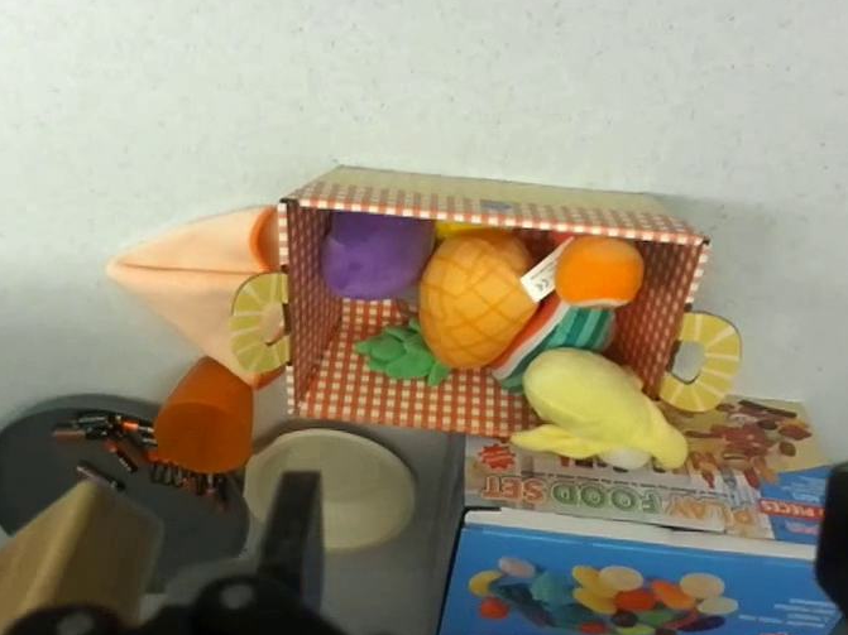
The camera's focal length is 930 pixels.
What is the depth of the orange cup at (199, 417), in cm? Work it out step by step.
Physical size ≈ 8.0 cm
Edge pixels: (169, 397), (250, 451)
Size in the image = √((250 - 169)² + (451 - 397)²) = 97 px
Depth = focal length · physical size / size in the image = 930 · 8.0 / 97 = 76.7 cm
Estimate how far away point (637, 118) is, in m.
0.629
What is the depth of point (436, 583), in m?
0.767
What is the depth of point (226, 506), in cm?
90.8
